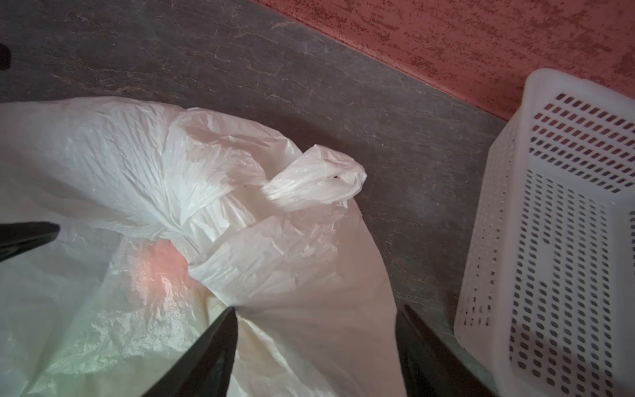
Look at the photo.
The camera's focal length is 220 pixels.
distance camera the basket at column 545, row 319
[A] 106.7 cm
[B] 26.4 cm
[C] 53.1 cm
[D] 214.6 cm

B

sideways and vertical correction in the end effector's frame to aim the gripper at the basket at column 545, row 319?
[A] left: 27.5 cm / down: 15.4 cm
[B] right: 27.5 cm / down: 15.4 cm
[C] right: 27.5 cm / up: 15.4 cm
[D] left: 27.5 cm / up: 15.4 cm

B

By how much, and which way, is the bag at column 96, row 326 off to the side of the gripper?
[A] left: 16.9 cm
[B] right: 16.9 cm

A

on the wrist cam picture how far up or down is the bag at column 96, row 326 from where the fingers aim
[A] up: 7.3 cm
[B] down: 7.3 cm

B

